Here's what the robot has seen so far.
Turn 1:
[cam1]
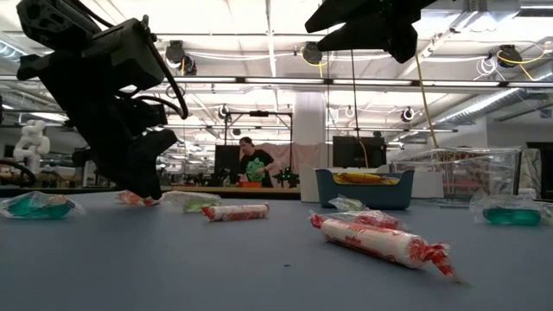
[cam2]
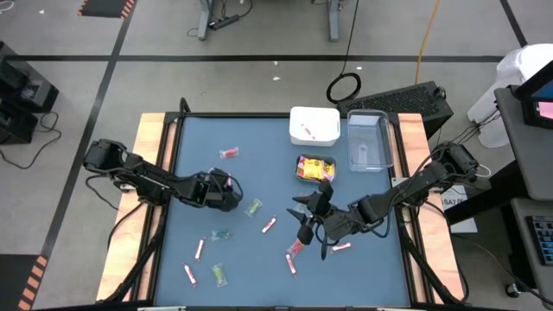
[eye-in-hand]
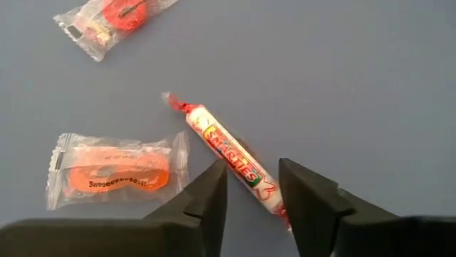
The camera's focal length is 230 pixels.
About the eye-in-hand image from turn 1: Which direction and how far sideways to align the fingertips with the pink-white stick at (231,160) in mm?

Lining my fingers up with the pink-white stick at (231,160) takes a sideways move of 9mm to the left.

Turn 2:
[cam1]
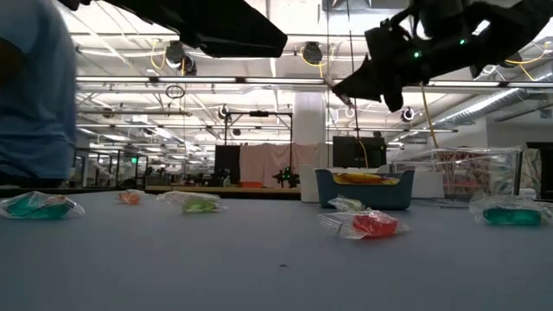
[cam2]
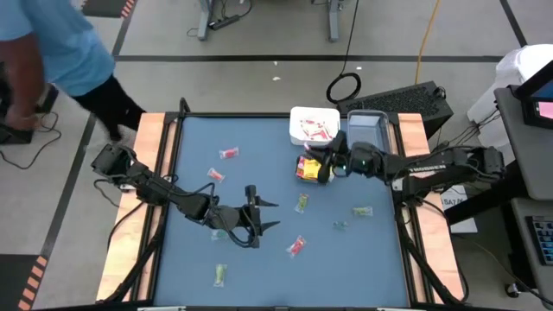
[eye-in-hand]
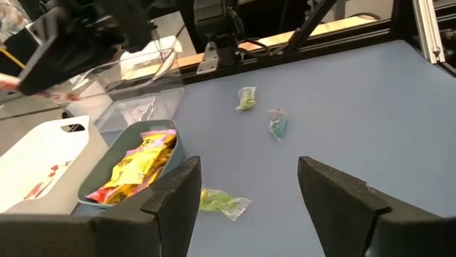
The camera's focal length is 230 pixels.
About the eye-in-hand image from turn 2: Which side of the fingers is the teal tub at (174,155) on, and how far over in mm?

The lateral offset of the teal tub at (174,155) from the gripper fingertips is 93mm to the left.

